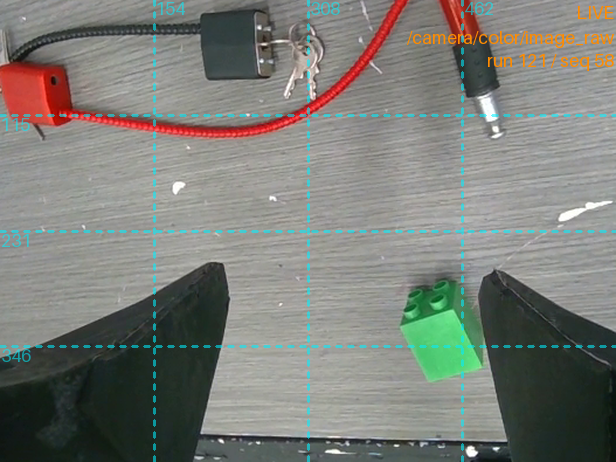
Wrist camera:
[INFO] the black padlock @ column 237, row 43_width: 4 centimetres
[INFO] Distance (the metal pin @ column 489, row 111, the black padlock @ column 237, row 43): 13 centimetres
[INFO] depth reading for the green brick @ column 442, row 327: 27 centimetres
